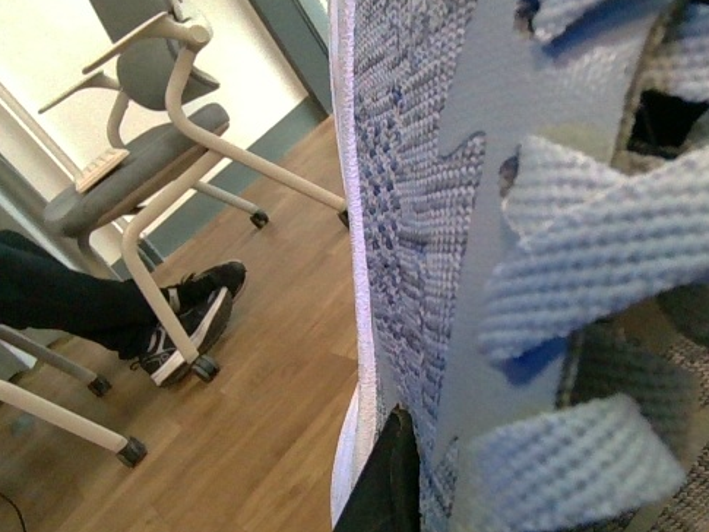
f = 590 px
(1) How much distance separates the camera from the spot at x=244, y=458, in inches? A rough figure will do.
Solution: 41 inches or so.
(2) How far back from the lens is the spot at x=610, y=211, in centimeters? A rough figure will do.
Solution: It's roughly 5 centimeters from the lens.
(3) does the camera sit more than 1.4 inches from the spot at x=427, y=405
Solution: yes
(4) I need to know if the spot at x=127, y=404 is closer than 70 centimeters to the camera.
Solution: no
